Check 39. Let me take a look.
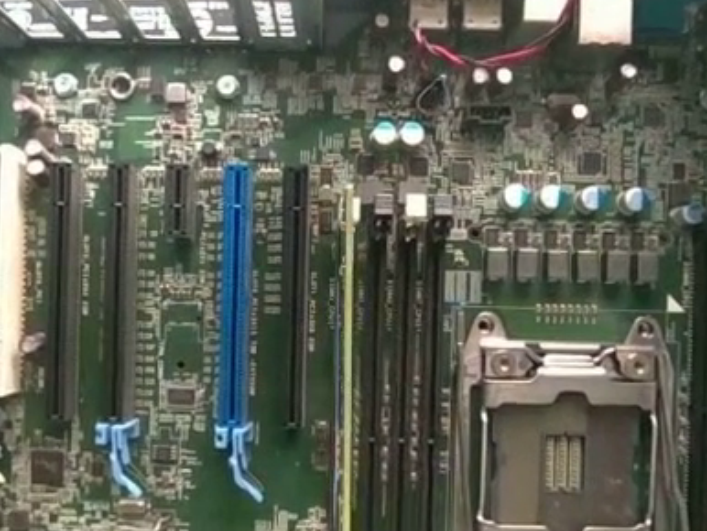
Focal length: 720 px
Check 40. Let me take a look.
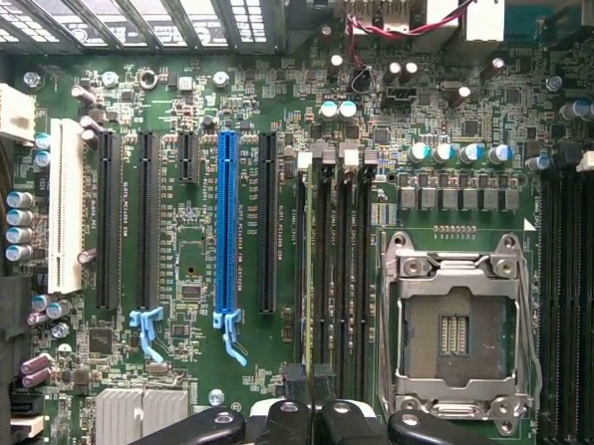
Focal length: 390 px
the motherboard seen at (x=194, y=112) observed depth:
204 mm
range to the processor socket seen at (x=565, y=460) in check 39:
253 mm
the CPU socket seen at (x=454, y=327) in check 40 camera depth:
199 mm
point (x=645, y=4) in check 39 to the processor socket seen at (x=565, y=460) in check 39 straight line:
159 mm
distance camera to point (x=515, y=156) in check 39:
261 mm
